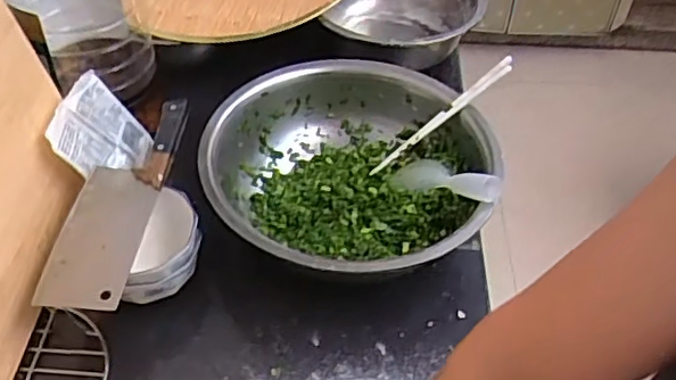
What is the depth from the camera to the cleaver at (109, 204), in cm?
71.8
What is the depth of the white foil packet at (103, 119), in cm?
79.7
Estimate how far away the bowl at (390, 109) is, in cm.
80.4
